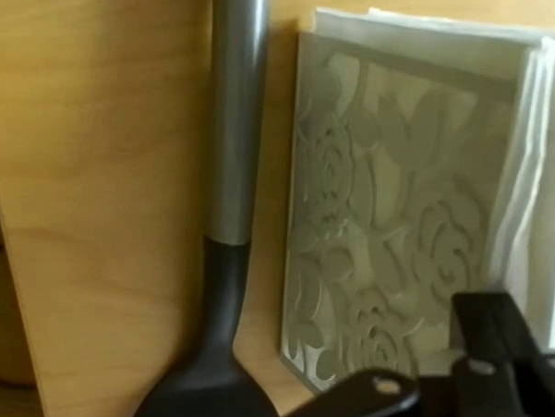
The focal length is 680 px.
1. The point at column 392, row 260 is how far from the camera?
223 mm
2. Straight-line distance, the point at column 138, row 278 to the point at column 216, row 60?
101 mm
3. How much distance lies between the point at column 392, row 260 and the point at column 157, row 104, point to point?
121 mm
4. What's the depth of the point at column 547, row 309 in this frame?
160 mm
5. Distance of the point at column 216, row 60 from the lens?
269 mm
